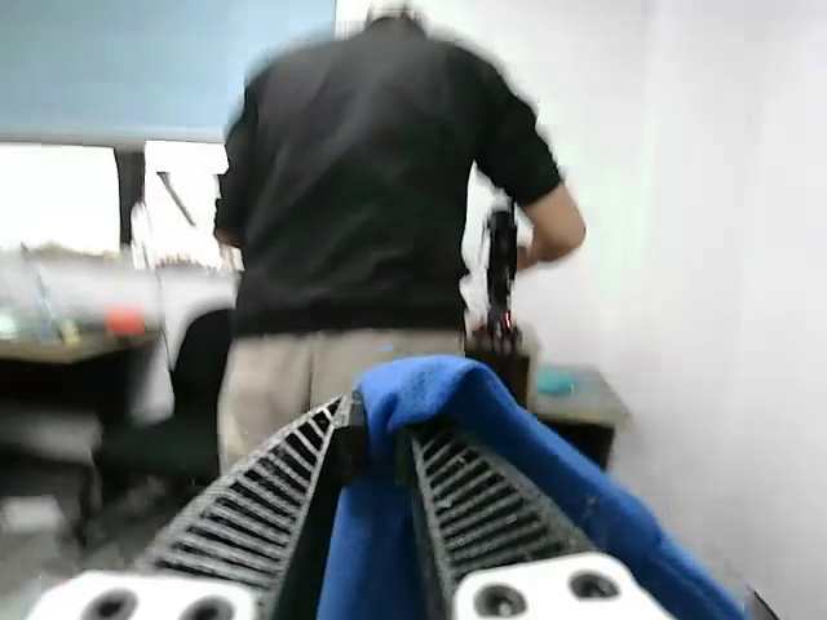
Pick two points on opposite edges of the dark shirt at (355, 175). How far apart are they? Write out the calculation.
Actual size ≈ 51.2 cm
Edge pixels: (221, 180), (557, 169)
Size in pixels = √((557 − 221)² + (180 − 169)²) = 336 px
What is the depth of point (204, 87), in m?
2.035
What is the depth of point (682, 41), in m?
1.654
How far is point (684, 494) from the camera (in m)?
1.620
